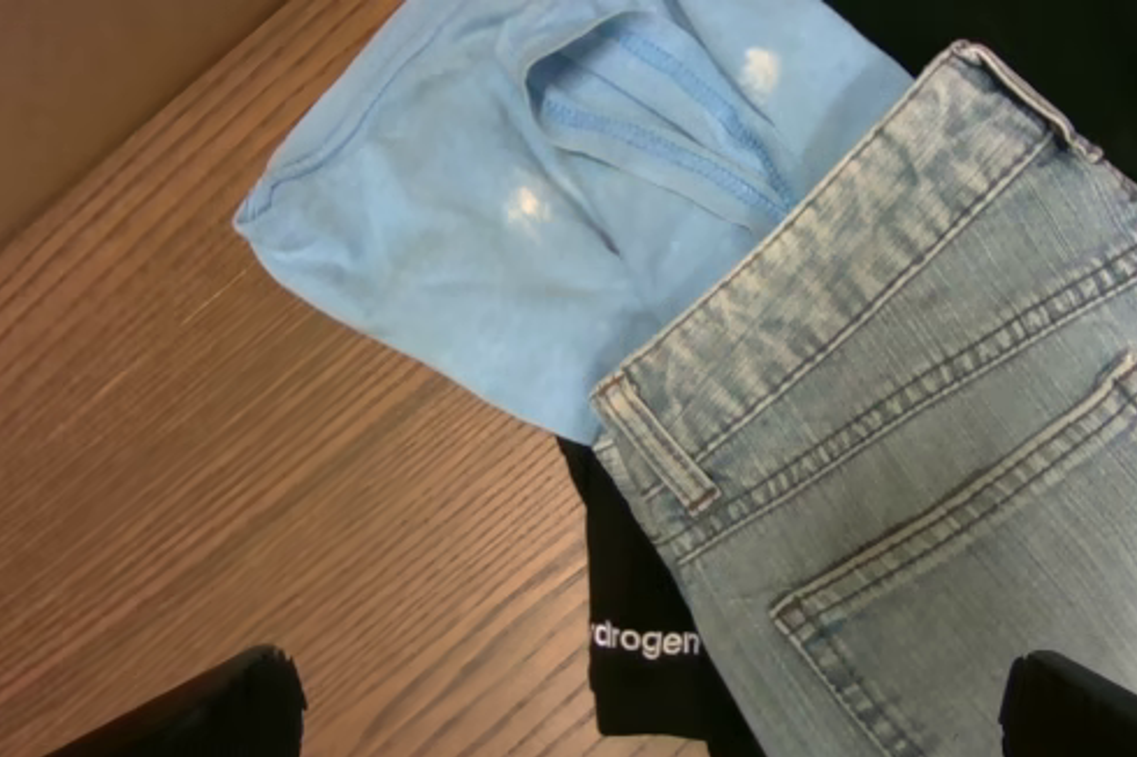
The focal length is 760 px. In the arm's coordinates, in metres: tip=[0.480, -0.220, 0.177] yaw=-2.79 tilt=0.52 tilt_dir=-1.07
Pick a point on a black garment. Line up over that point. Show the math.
Black garment: pixel (660, 688)
Spot straight below the gripper: (690, 564)
Gap right in the image ≈ -0.011 m
Gap up in the image ≈ -0.044 m
Image right, in the arm's axes = (cos(yaw), sin(yaw)) = (cos(-2.79), sin(-2.79)) = (-0.939, -0.344)
Image up, in the arm's axes = (-sin(yaw), cos(yaw)) = (0.344, -0.939)
Move = gap right × image right + gap up × image up = -0.011 × (-0.939, -0.344) + (-0.044) × (0.344, -0.939) = (-0.005, 0.045) m
Goal = tip + move = (0.480, -0.220) + (-0.005, 0.045) = (0.475, -0.175) m
Length of the move = √((-0.005)² + 0.045²) = 0.045 m
Already lined up (within 0.02 m)? 0.045 ≥ 0.02, so no
